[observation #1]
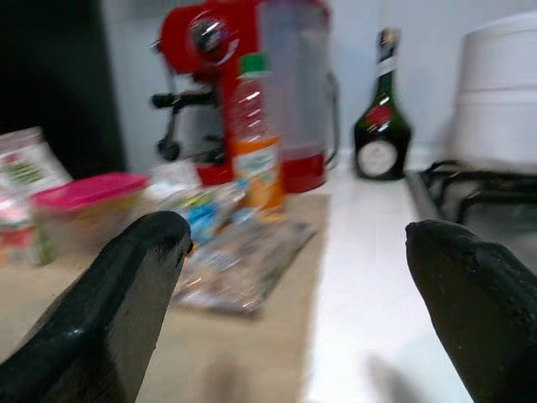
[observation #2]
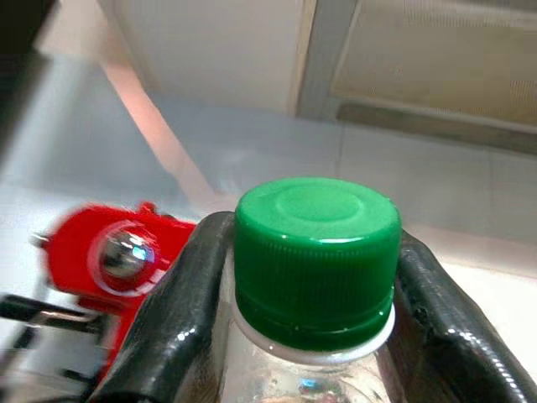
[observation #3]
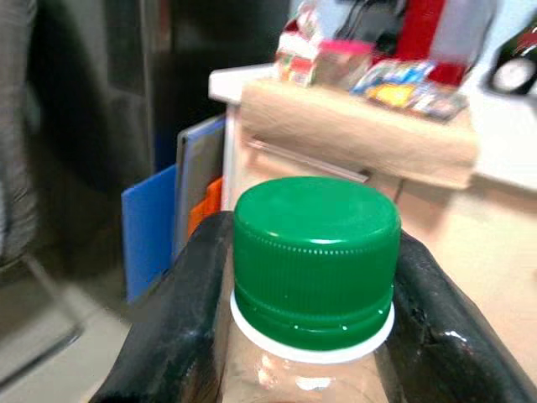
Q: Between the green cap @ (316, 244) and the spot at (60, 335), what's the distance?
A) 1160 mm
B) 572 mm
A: A
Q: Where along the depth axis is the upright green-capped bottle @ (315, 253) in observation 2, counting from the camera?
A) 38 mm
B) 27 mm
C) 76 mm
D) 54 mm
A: D
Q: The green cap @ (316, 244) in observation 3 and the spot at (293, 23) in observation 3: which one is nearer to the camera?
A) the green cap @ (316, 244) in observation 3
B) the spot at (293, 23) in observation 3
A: A
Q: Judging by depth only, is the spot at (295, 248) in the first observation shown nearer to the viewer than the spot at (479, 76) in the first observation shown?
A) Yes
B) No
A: A
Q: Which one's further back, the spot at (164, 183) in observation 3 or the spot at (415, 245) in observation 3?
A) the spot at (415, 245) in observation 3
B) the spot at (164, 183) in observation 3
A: B
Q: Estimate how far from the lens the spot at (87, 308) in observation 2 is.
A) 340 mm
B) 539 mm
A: A
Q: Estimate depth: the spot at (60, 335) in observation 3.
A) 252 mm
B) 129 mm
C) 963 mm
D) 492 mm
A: C
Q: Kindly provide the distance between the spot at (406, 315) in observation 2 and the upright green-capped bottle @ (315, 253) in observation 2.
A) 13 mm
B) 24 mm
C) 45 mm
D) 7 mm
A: B
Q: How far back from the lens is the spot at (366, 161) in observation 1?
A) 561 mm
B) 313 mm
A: A
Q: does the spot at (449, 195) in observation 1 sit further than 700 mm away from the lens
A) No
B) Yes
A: A
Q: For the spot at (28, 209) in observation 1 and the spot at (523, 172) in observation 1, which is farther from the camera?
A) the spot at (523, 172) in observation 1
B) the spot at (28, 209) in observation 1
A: A
